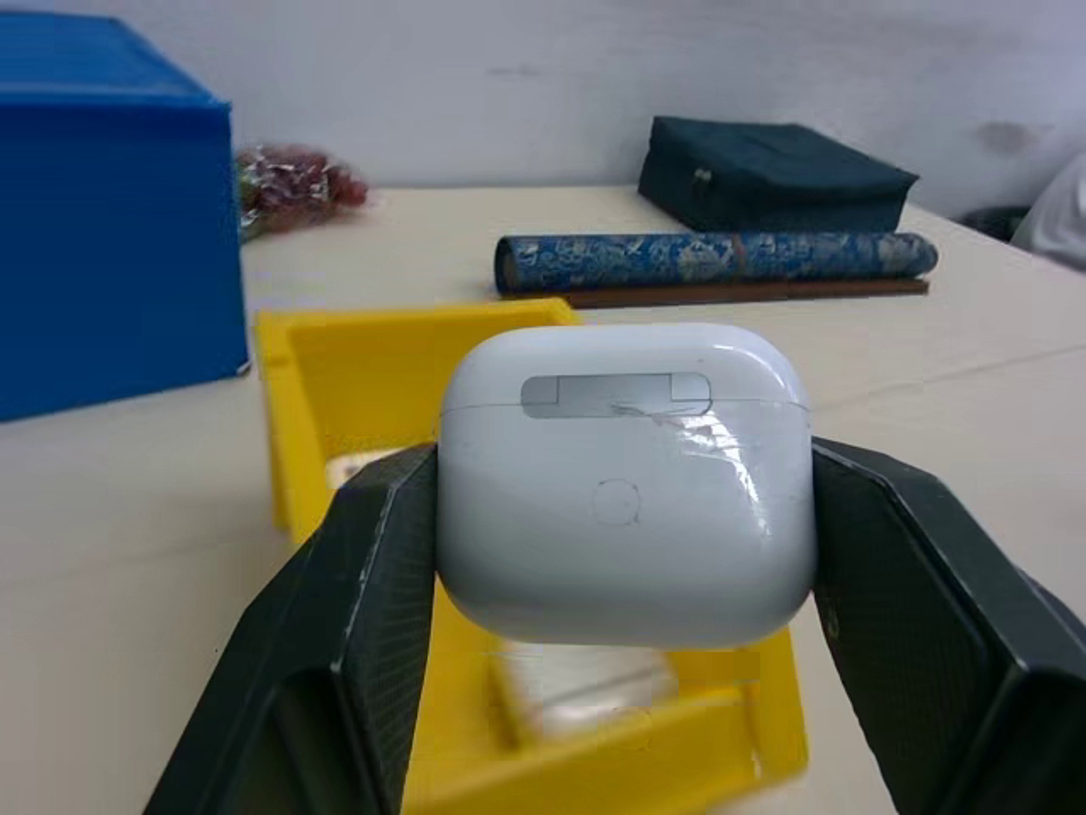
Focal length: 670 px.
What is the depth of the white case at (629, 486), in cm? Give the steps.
Actual size ≈ 5.0 cm
Edge pixels: (440, 486), (811, 486)
Apparent size = 811 - 440 = 371 px
Depth = focal length * actual size / apparent size = 670 * 5.0 / 371 = 9.0 cm
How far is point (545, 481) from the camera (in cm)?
9.0
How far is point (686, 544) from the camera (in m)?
0.09
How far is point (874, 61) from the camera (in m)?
0.88
